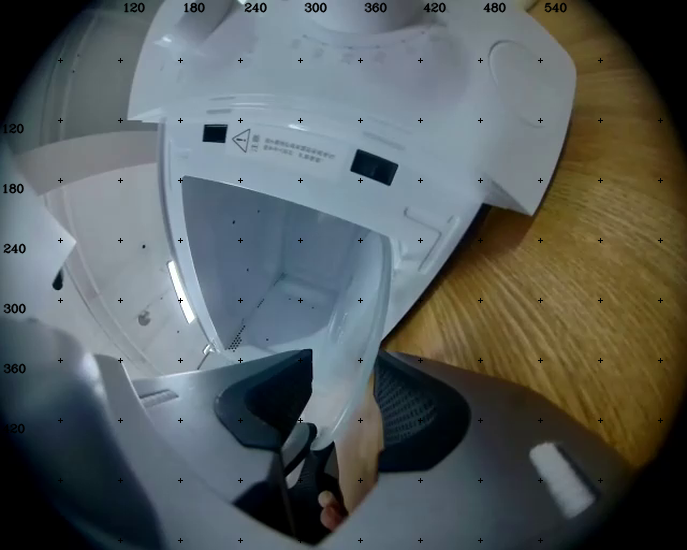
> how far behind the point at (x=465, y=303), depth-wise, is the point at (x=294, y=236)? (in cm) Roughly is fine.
around 29 cm
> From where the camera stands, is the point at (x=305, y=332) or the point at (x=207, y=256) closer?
the point at (x=207, y=256)
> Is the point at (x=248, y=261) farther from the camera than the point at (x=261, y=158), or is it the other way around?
the point at (x=248, y=261)
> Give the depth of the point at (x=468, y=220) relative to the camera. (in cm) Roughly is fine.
around 8 cm
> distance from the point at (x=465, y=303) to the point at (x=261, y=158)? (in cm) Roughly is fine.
around 15 cm
